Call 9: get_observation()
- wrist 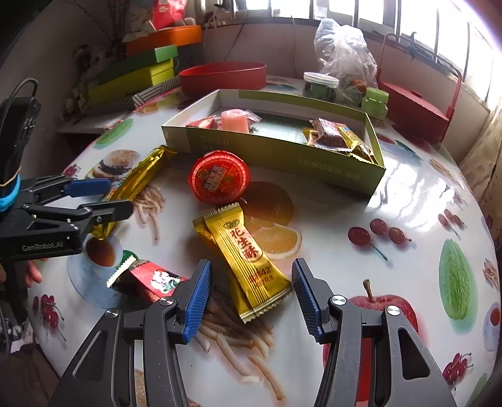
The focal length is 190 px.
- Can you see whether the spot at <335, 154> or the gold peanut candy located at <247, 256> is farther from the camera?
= spot at <335, 154>
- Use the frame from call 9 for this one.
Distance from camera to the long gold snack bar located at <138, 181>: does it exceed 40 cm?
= no
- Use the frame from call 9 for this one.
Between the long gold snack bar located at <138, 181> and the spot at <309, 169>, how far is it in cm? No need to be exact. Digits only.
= 17
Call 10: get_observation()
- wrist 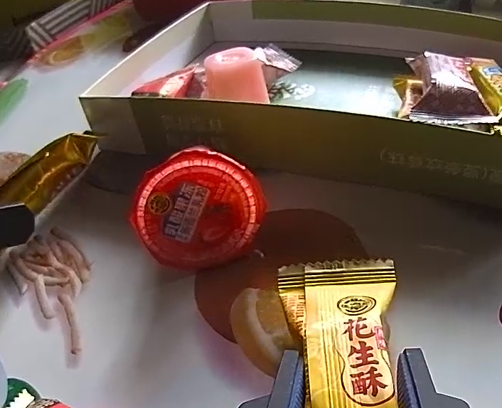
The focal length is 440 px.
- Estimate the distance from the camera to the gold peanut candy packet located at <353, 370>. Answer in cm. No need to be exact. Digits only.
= 11
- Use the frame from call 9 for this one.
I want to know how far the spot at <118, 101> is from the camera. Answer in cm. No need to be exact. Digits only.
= 38
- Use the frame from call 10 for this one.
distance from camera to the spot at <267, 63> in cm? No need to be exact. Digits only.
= 26
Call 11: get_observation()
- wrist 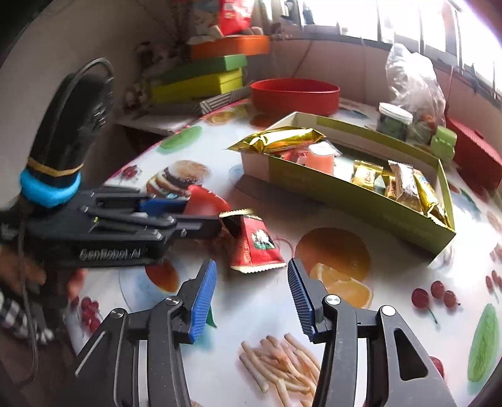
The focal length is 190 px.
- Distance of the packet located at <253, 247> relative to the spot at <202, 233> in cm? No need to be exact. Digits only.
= 4
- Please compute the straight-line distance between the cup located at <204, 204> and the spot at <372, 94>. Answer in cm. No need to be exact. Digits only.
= 62
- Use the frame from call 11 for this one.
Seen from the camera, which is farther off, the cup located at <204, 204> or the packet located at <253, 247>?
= cup
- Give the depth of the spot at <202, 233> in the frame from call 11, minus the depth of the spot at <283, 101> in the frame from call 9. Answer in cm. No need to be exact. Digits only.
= -11
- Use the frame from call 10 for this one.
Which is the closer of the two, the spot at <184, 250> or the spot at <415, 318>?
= spot at <415, 318>
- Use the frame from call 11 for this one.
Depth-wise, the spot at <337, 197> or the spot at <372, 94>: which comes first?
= spot at <337, 197>
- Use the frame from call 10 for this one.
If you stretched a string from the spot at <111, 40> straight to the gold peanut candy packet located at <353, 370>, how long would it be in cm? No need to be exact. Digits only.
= 40
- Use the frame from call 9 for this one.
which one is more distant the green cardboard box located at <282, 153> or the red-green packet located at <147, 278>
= green cardboard box
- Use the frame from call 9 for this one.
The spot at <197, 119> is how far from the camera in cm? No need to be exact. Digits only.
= 26
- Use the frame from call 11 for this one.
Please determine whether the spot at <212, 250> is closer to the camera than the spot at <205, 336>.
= no
